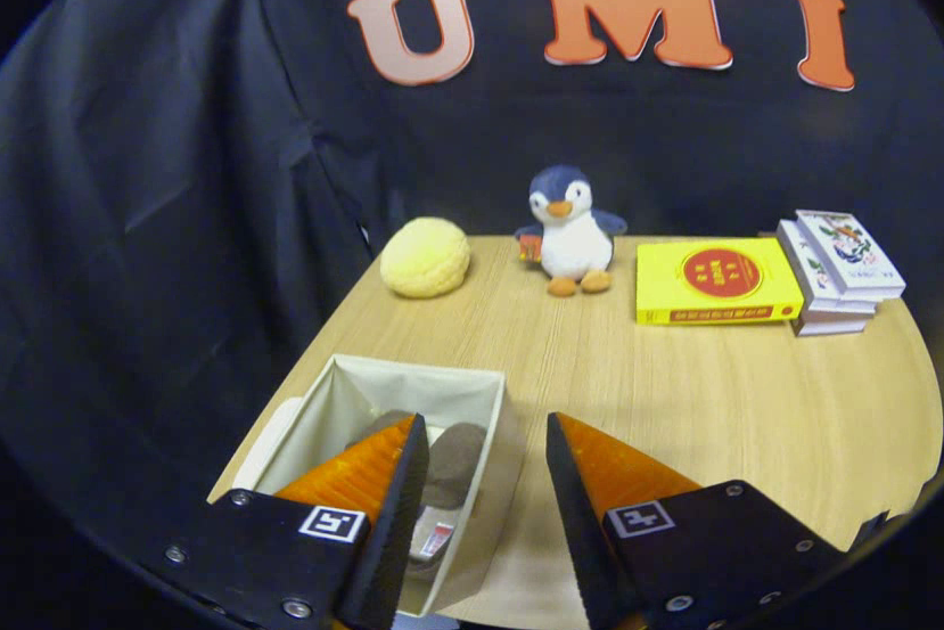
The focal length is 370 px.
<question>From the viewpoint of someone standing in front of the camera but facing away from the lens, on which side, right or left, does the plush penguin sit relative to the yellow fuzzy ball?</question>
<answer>right</answer>
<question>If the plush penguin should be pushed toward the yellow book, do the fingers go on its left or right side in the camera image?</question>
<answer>left</answer>
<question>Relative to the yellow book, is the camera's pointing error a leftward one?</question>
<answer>yes</answer>
